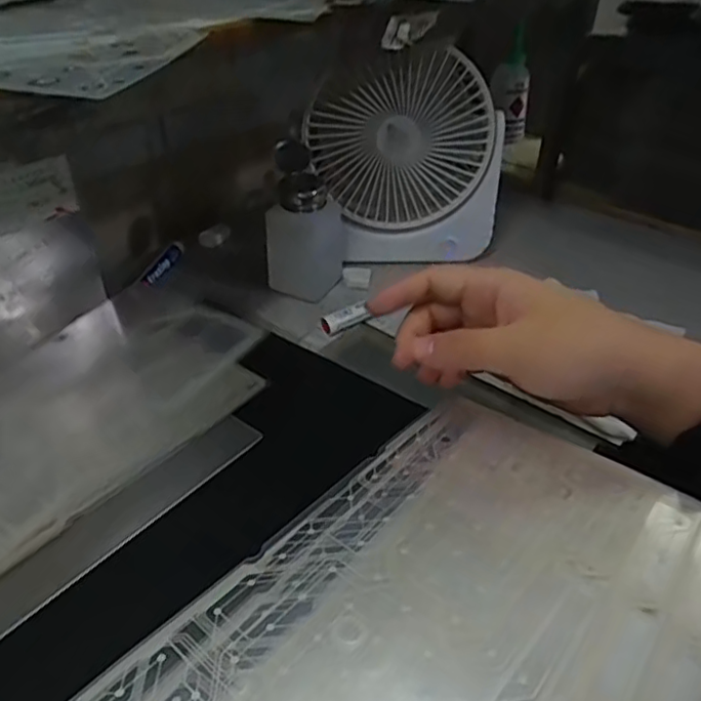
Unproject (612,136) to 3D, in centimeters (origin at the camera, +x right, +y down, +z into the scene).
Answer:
(30.5, -24.9, 74.6)

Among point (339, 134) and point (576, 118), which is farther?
point (576, 118)

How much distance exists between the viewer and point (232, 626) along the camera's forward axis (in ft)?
0.888

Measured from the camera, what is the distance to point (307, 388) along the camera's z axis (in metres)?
0.551

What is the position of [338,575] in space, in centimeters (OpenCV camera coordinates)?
(-0.5, 10.1, 28.8)

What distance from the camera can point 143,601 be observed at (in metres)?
0.575

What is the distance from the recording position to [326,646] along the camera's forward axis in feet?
0.853

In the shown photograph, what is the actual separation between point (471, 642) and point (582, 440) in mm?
229

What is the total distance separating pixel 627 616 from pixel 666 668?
0.023 metres

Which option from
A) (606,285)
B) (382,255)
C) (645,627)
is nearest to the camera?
(645,627)

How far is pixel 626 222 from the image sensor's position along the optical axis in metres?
0.740

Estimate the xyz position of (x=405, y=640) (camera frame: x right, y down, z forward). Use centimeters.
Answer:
(2.2, 11.7, 26.0)

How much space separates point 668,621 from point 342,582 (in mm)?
138

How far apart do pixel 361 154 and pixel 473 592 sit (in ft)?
1.429

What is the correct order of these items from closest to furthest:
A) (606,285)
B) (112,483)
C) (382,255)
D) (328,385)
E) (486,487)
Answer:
1. (486,487)
2. (112,483)
3. (328,385)
4. (382,255)
5. (606,285)

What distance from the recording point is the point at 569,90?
72.0cm

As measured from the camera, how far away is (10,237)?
0.419 meters

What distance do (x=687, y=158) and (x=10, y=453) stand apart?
695 mm

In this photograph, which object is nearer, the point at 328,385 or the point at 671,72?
the point at 328,385

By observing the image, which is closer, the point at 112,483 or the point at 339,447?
the point at 112,483

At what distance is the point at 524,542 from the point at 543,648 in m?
0.052

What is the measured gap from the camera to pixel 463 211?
23.80 inches

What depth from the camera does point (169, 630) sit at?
0.270 m
